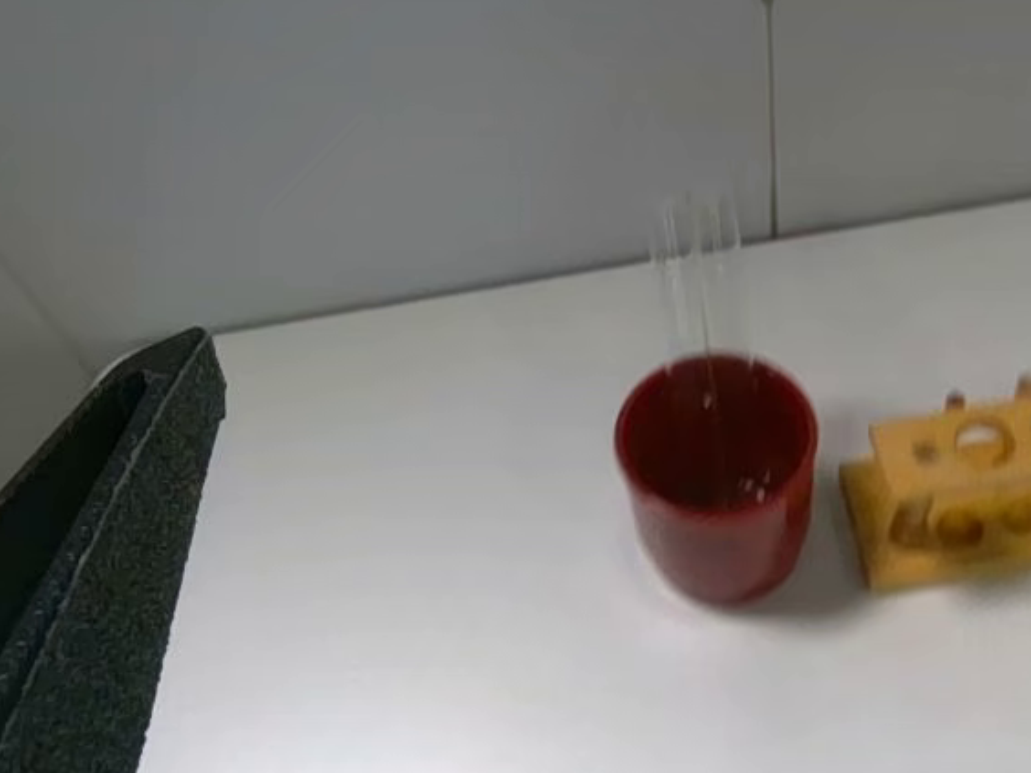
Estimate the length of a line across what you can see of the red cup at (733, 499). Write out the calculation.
True size ≈ 10.7 cm
Opposite edges: (693, 357), (761, 594)
Size in pixels = √((761 − 693)² + (594 − 357)²) = 247 px
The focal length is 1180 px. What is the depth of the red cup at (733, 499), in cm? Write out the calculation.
Distance from the camera = focal length × true size / size in pixels = 1180 × 10.7 / 247 = 51.1 cm
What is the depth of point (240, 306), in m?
0.668
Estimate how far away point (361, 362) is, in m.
0.651
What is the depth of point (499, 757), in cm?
51.0
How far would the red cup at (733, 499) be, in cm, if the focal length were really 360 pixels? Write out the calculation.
Distance from the camera = focal length × true size / size in pixels = 360 × 10.7 / 247 = 15.6 cm
